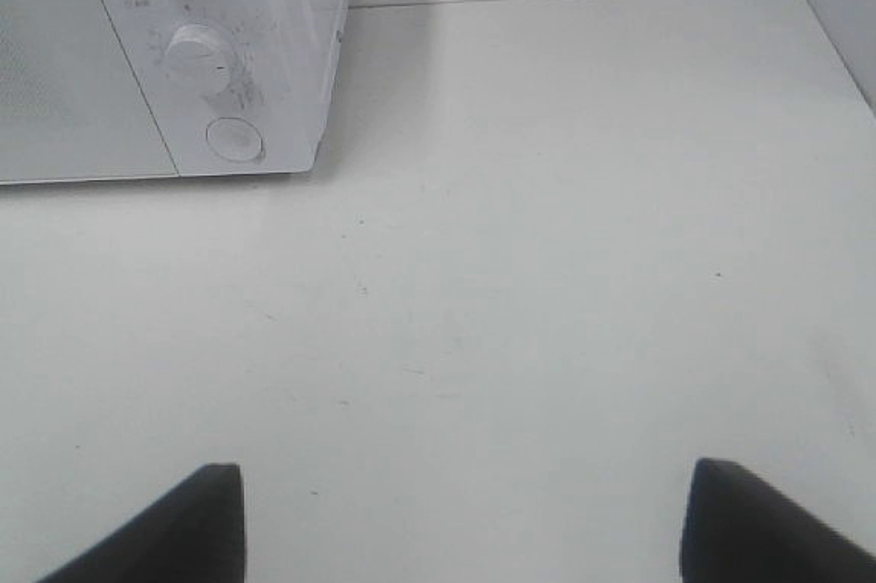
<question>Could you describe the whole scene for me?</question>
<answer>A pale, mostly empty surface with small scuffs and specks fills most of the view. Part of a microwave with a round knob and a round button below it sits at the upper left. Two dark gripper fingers poke in at the lower left and lower right.</answer>
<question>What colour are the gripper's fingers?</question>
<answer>The gripper's fingers are dark, close to black.</answer>
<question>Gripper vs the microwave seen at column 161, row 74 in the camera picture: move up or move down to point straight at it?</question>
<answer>up</answer>
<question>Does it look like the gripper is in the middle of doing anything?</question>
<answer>No clear task is under way, as the gripper is just hovering open over a mostly bare surface.</answer>
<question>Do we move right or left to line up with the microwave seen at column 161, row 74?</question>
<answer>left</answer>
